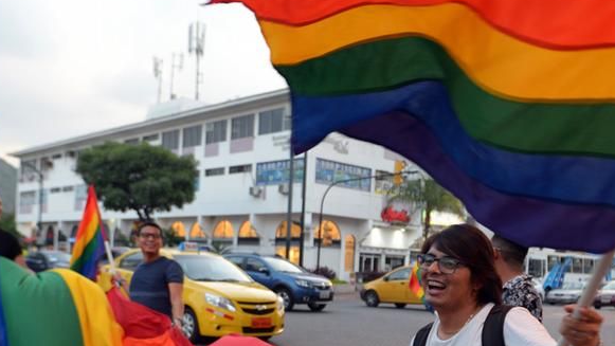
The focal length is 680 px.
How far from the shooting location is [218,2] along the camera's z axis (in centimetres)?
311

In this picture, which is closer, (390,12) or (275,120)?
(390,12)

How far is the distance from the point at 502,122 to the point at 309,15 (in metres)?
1.07

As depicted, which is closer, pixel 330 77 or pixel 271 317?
pixel 330 77

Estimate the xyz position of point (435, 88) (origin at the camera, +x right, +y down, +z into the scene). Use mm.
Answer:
(468, -308, 2519)

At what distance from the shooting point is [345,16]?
9.01 ft

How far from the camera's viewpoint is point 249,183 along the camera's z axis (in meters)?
47.1

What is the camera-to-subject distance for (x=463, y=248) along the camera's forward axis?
2.26m

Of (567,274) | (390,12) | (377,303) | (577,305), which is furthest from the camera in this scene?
(567,274)

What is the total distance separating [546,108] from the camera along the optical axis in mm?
2003

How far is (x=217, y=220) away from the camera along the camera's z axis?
50.6 m

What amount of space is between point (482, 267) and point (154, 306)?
4296 mm

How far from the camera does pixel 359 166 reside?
46.4 m

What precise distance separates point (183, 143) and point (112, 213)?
11566 mm

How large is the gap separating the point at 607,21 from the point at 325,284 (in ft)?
61.1

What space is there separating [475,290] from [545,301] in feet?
111

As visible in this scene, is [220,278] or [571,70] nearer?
[571,70]

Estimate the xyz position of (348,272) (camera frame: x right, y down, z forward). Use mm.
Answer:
(2825, 6823, 46354)

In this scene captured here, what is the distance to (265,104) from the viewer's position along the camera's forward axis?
4616 cm

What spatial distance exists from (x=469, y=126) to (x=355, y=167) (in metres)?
44.1

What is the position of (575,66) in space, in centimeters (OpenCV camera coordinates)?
(76, -30, 197)

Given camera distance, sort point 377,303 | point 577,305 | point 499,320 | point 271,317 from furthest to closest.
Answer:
point 377,303, point 271,317, point 499,320, point 577,305

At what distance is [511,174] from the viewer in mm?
2092
